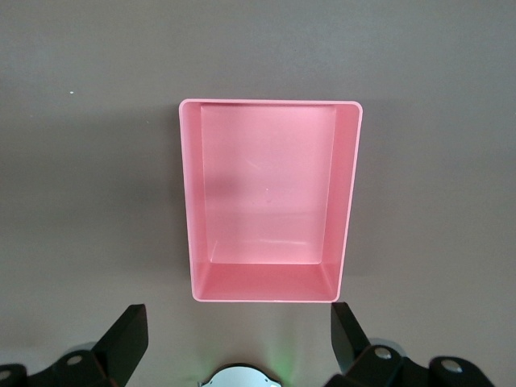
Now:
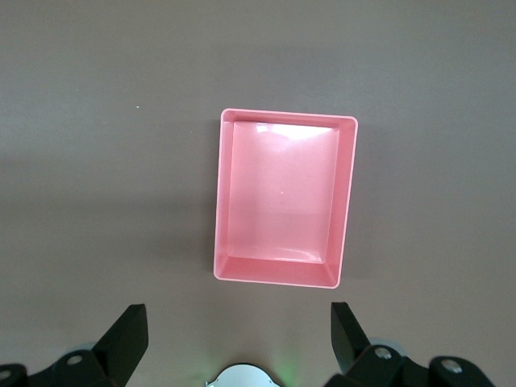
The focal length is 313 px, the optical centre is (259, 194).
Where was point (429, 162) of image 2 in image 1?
[447, 144]
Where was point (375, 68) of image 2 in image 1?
[384, 22]
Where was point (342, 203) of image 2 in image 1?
[341, 205]
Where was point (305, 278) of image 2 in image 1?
[300, 289]
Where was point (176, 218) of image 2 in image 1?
[144, 226]
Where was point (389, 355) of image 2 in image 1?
on the gripper
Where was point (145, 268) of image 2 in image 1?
[116, 281]
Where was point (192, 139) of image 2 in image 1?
[149, 130]
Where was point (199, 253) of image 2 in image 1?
[176, 261]
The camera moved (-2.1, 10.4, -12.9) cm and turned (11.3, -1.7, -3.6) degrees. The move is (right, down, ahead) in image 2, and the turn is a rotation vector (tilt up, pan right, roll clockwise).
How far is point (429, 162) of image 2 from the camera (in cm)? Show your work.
Same point in image 1: (447, 144)
Lens distortion: small
Without the rotation = (447, 144) rotated by (-11.3, 1.7, 3.6) degrees = (459, 218)
Parallax in y = 218 - 162 = 56 px
Pixels from centre = 218 - 194 = 24 px
Depth = (focal length · move down - pixels from centre · move ahead) / parallax = (313 · 10.4 - 24 · (-12.9)) / 56 = (3255.2 - (-309.6)) / 56 = 3564.8 / 56 = 63.7 cm
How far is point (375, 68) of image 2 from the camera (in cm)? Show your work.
Same point in image 1: (384, 22)
Lens distortion: small
Without the rotation = (384, 22) rotated by (-11.3, 1.7, 3.6) degrees = (392, 101)
Parallax in y = 101 - 68 = 33 px
Pixels from centre = 101 - 194 = -93 px
Depth = (focal length · move down - pixels from centre · move ahead) / parallax = (313 · 10.4 - (-93) · (-12.9)) / 33 = (3255.2 - 1199.7) / 33 = 2055.5 / 33 = 62.3 cm
